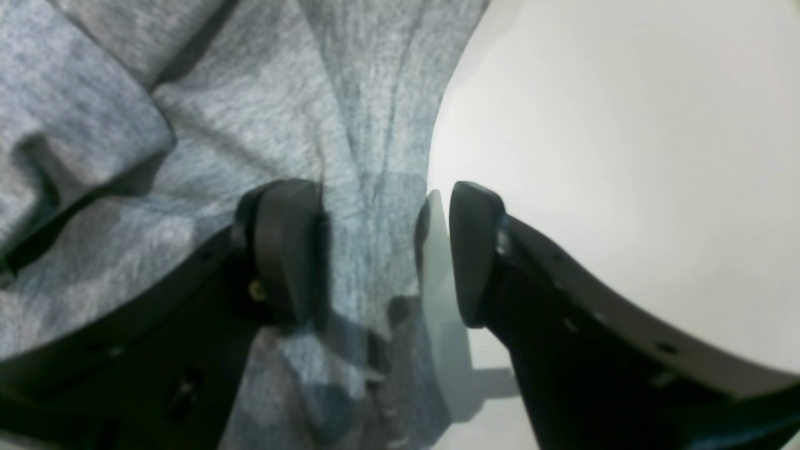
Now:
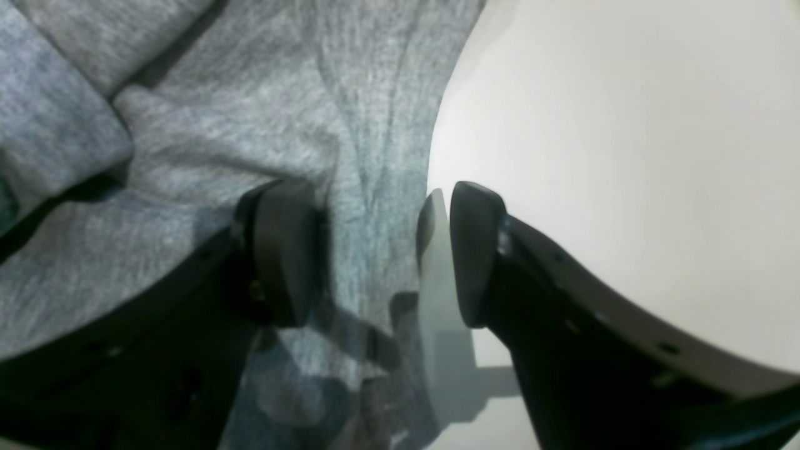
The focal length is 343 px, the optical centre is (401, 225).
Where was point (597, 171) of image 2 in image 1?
[541, 114]
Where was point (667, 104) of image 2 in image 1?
[611, 40]
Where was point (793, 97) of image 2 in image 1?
[744, 29]
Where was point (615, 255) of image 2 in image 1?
[567, 203]
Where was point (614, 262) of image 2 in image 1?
[566, 210]
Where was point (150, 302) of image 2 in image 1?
on the gripper
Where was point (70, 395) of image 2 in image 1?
on the gripper
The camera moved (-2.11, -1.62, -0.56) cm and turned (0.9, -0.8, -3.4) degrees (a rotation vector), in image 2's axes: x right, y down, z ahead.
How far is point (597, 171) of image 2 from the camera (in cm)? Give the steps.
Same point in image 1: (541, 114)
Lens distortion: small
Corrected for the turn = (541, 114) rotated by (-0.9, 0.8, 3.4) degrees = (552, 128)
Disparity in x = 552 − 597 = -45 px
Pixels from centre = 552 − 401 = 151 px
Depth = (focal length × move right − pixels from centre × move ahead) / disparity = (343 × (-2.11) − 151 × (-0.56)) / (-45) = (-723.73 − (-84.56)) / (-45) = -639.17 / (-45) = 14.2 cm
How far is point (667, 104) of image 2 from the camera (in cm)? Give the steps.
Same point in image 1: (611, 40)
Lens distortion: small
Corrected for the turn = (611, 40) rotated by (-0.9, 0.8, 3.4) degrees = (626, 58)
Disparity in y = 58 − 104 = -46 px
Pixels from centre = 58 − 225 = -167 px
Depth = (focal length × move down − pixels from centre × move ahead) / disparity = (343 × (-1.62) − (-167) × (-0.56)) / (-46) = (-555.66 − 93.52) / (-46) = -649.18 / (-46) = 14.1 cm
